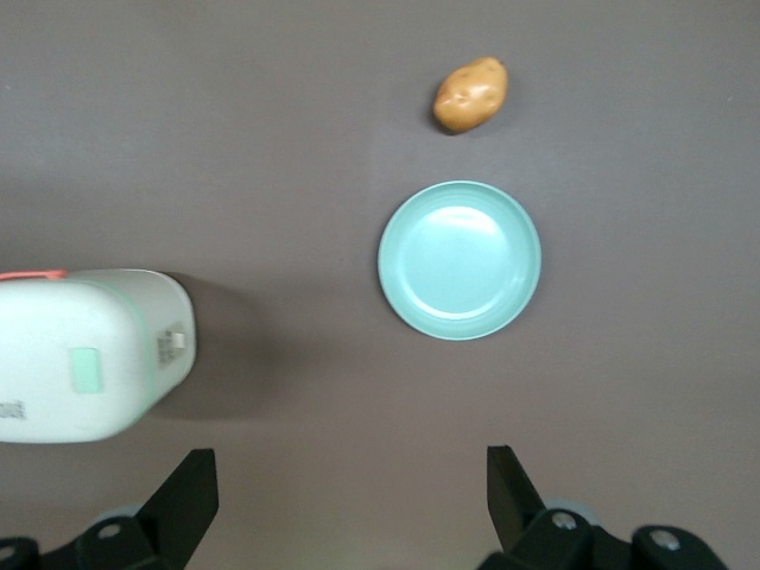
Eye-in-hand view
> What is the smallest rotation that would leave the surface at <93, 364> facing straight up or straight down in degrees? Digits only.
6
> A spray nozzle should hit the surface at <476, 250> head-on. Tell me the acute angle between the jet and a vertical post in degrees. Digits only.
3
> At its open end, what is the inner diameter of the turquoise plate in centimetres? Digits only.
19
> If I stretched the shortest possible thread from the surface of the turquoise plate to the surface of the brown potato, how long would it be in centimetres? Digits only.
6
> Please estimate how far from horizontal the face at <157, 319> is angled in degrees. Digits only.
86
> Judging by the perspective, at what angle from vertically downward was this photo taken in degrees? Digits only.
8
